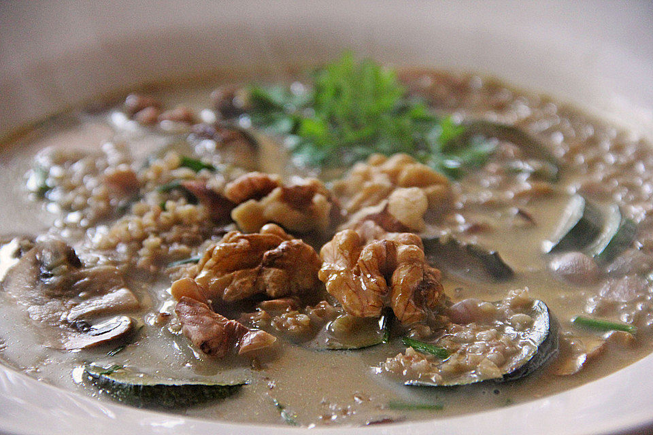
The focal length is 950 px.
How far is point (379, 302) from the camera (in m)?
0.18
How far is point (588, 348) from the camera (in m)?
0.18
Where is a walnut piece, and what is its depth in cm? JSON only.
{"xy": [253, 267], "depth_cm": 19.2}
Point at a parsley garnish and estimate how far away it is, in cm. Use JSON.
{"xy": [363, 119], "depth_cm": 25.1}
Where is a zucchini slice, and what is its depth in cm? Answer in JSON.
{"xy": [154, 388], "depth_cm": 16.8}
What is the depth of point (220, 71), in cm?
29.7
